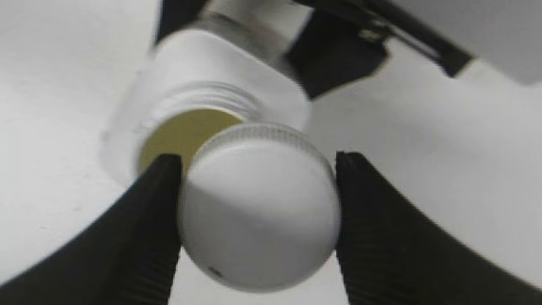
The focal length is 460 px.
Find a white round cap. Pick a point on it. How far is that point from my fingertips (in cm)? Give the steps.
Where the fingertips would meet: at (260, 190), depth ~ 12.1 cm
White round cap: at (259, 204), depth ~ 10.9 cm
Forward = object depth - fingertip depth = 10.9 - 12.1 = -1.2 cm
Right of the fingertips ~ 0.0 cm
Down from the fingertips ~ 0.1 cm
Straight-line distance = sqrt(forward**2 + right**2 + down**2) = sqrt((-1.2)**2 + 0.0**2 + 0.1**2) = 1.2 cm
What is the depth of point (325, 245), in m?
0.110
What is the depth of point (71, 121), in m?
0.234
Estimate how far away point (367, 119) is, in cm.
24.9
